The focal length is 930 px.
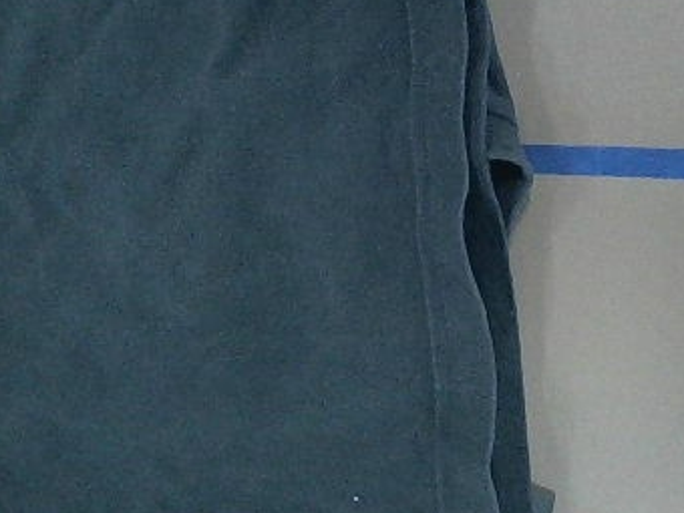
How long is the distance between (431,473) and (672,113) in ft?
0.482

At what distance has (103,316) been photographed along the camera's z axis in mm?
367

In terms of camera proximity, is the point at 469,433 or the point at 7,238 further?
the point at 7,238

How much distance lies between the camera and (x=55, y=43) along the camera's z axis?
1.147ft

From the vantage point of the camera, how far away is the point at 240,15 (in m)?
0.321

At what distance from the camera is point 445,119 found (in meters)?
0.293

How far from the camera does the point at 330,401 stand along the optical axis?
13.27 inches

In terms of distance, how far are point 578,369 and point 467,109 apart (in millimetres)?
95

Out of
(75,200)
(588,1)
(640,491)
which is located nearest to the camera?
(588,1)

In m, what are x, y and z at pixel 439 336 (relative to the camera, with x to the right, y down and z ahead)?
(0.033, 0.027, 0.316)

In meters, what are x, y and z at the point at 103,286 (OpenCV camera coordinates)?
(-0.089, 0.011, 0.364)

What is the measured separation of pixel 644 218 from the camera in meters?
0.290

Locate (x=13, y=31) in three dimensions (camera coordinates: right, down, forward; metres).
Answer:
(-0.121, -0.084, 0.355)

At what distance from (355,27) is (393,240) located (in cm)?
7.2

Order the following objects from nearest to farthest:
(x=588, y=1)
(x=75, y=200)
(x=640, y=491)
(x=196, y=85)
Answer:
(x=588, y=1) < (x=640, y=491) < (x=196, y=85) < (x=75, y=200)

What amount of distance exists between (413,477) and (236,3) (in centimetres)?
17.5

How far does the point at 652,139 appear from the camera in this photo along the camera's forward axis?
284mm

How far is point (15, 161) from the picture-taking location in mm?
366

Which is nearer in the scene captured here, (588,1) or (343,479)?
(588,1)

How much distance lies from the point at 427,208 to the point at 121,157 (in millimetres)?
118

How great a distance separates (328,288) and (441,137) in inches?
2.73

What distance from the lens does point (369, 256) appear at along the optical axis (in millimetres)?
320
